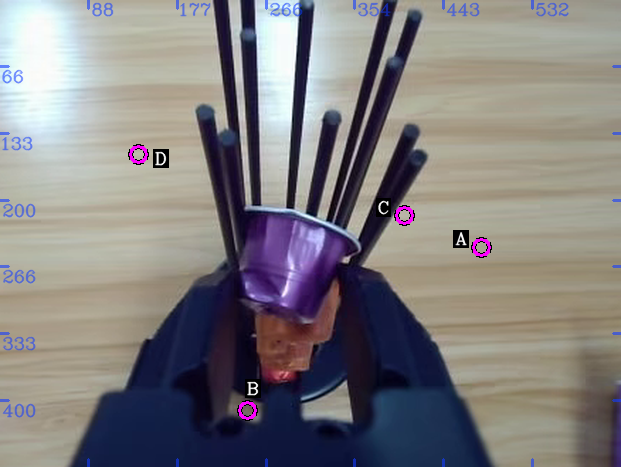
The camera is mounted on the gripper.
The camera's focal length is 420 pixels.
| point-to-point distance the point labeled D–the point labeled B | 20.7 cm |
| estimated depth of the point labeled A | 31.9 cm |
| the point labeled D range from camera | 31.9 cm |
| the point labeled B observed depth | 22.5 cm |
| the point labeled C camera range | 32.3 cm |
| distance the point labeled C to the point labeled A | 6.0 cm |
